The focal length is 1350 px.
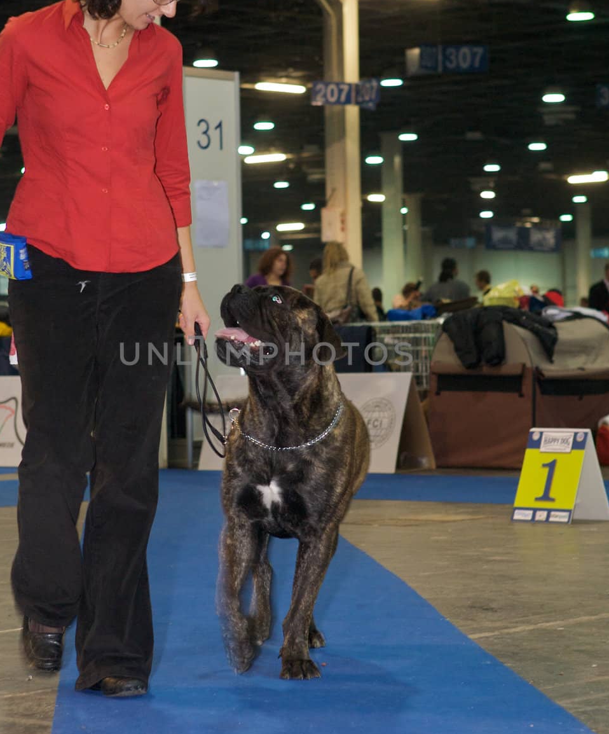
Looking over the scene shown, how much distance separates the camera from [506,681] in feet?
10.3

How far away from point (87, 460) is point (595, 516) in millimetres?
3994

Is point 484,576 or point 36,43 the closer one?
point 36,43

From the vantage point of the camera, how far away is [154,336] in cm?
301

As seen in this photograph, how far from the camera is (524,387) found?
29.5 ft

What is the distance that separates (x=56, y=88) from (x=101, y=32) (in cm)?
17

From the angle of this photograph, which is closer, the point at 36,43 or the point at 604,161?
the point at 36,43

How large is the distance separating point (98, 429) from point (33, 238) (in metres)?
0.44

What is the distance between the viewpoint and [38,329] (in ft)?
9.55

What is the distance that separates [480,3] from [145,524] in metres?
17.2

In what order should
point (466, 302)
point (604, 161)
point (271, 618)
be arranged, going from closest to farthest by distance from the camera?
point (271, 618), point (466, 302), point (604, 161)

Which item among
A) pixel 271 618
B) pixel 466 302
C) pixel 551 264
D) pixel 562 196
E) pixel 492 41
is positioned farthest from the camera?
pixel 551 264

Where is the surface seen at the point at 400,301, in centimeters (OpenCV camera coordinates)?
(121, -83, 1705)

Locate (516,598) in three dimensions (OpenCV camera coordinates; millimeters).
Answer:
(675, 738, 4344)

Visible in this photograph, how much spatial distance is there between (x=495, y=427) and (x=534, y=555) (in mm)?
3863

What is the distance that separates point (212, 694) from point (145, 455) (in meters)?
0.56

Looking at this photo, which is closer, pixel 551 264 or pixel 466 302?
pixel 466 302

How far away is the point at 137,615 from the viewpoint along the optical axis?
9.92 ft

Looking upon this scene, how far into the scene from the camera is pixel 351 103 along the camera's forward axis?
48.3ft

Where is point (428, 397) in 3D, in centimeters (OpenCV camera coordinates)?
(87, 21, 953)

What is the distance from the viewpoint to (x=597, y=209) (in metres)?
48.7

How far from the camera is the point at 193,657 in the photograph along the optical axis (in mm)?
3420

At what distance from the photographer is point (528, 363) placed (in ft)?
29.4
